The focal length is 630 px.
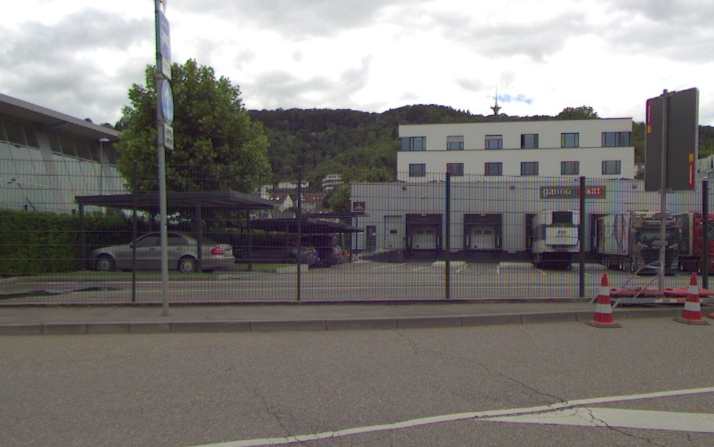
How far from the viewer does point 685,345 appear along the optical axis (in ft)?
25.4

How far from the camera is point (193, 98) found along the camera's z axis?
26394 mm

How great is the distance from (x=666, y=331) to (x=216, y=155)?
74.6ft

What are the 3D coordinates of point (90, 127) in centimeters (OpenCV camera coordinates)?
(-2085, -718, 4995)

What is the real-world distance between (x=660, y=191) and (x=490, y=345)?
5.29 metres

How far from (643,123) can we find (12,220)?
16.5m

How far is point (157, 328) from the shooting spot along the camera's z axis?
7.85 meters

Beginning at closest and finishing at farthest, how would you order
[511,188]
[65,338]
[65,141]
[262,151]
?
[65,338], [262,151], [65,141], [511,188]

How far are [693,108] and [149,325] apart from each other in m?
8.88

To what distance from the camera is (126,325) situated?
314 inches

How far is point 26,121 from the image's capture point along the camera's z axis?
4409cm

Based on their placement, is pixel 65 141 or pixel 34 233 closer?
pixel 34 233

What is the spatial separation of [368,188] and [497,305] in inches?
1995

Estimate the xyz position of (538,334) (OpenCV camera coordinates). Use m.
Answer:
(2.34, 1.37, 8.09)

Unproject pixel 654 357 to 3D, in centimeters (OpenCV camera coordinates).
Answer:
(329, 143, 693)

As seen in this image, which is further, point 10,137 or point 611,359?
point 10,137

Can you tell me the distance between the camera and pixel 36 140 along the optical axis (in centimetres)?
4437

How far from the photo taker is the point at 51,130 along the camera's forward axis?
1837 inches

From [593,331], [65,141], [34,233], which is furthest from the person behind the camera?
[65,141]

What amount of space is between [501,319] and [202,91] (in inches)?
835

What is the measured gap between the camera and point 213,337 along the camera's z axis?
746 centimetres

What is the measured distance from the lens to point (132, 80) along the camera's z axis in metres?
27.2
